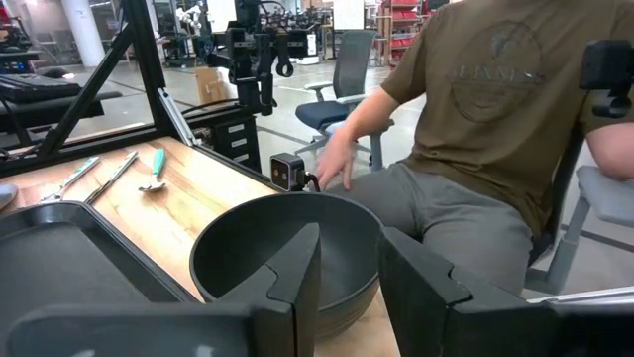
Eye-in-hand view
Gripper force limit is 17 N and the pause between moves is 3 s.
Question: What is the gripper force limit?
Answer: 17 N

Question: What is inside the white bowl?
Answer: The bowl is black, and it looks empty.

Question: Which of these two is further from the camera: the spot at pixel [73, 84], the spot at pixel [381, 201]?
Answer: the spot at pixel [73, 84]

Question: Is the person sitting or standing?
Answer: Sitting

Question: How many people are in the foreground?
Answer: There is one person in the foreground.

